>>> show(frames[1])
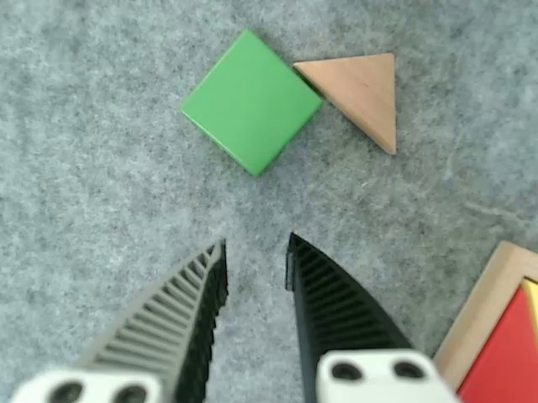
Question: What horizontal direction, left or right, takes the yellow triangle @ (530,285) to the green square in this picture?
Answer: left

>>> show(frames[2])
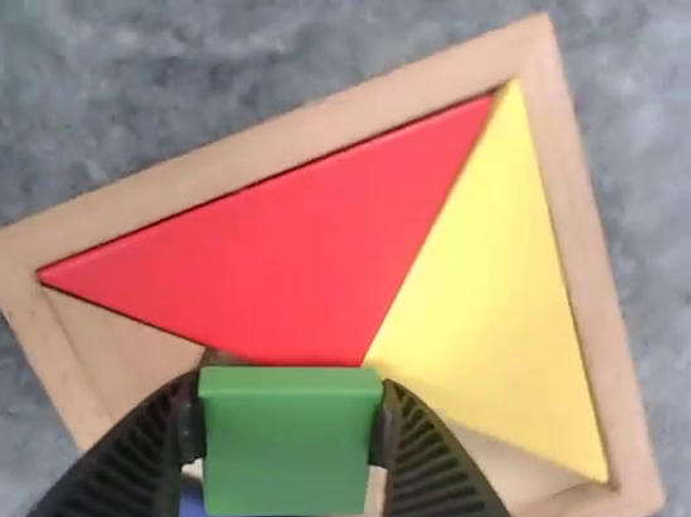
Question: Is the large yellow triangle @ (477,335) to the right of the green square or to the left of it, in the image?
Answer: right

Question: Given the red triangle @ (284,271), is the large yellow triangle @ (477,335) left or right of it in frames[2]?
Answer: right

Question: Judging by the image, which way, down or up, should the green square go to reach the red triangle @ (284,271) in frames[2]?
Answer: up

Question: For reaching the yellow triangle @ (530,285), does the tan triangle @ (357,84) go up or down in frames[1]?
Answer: down

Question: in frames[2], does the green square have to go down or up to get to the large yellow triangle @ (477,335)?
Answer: up

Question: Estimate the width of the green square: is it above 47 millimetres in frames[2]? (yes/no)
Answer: no

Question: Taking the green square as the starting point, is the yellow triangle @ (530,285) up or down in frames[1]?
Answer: down

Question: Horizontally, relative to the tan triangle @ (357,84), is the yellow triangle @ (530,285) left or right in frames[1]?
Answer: right

